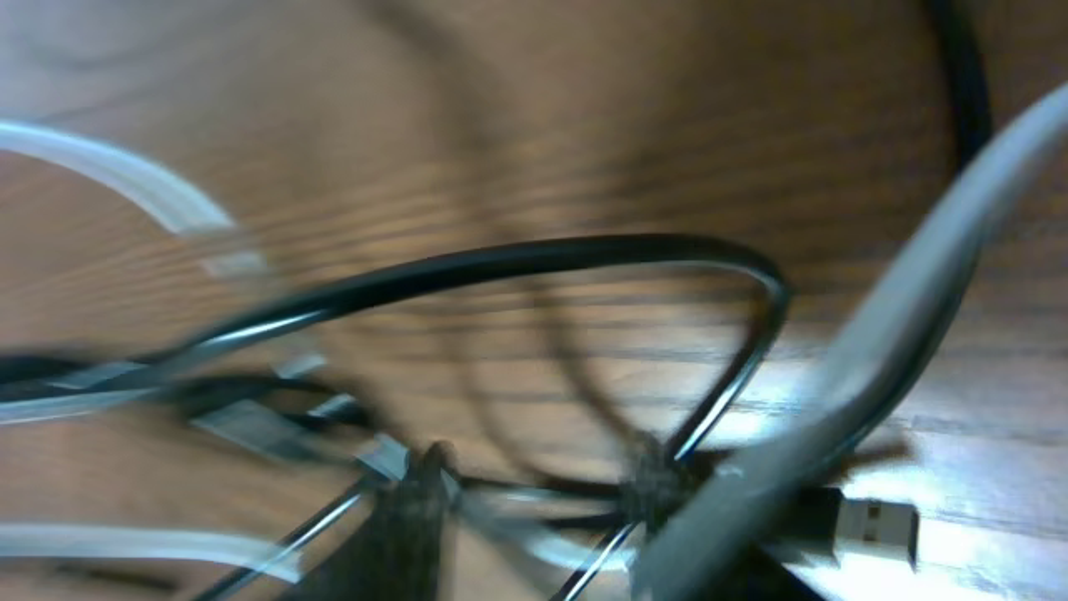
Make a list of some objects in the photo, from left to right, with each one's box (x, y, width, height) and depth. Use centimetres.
white cable: [0, 523, 302, 60]; 25.1 cm
white cable: [0, 120, 325, 257]; 22.4 cm
black cable: [157, 372, 220, 59]; 24.6 cm
black cable: [192, 477, 185, 124]; 21.3 cm
white cable: [357, 434, 279, 137]; 18.7 cm
black cable: [461, 476, 160, 25]; 14.9 cm
white cable: [634, 83, 434, 518]; 9.4 cm
black cable: [636, 0, 357, 586]; 11.1 cm
USB connector: [764, 487, 155, 79]; 10.2 cm

